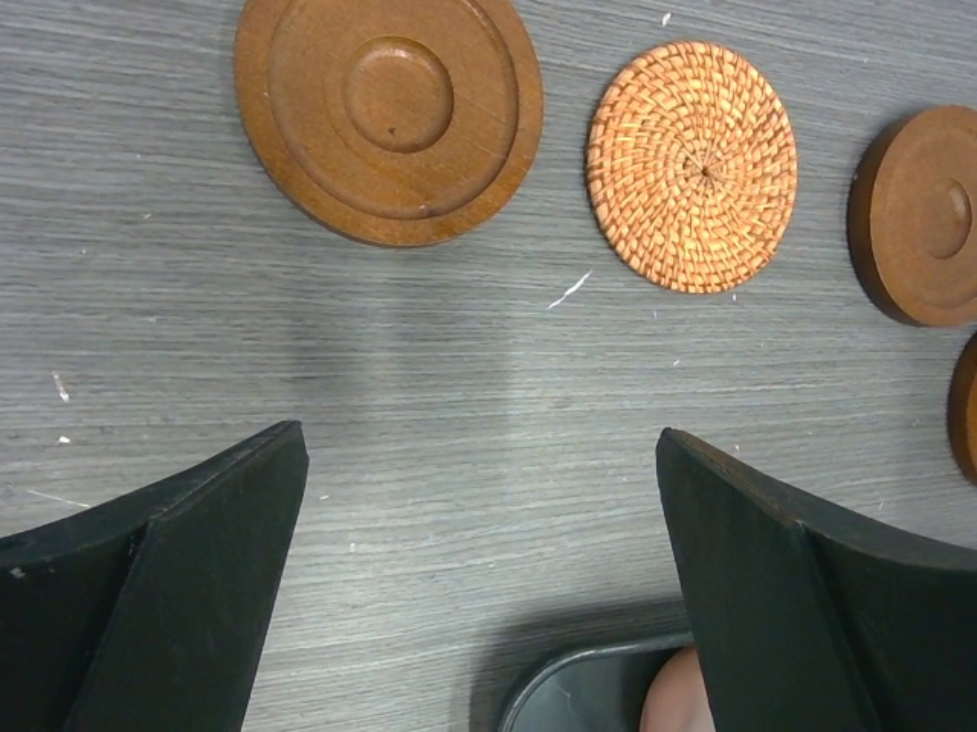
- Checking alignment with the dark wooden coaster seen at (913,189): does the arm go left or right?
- Horizontally, the dark wooden coaster seen at (913,189) is offset from the gripper to the right.
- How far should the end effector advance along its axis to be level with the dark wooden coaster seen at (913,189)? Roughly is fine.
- Along the tool axis, the dark wooden coaster seen at (913,189) sits beyond the tool tip by 17 cm.
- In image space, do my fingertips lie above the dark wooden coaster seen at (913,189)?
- No.
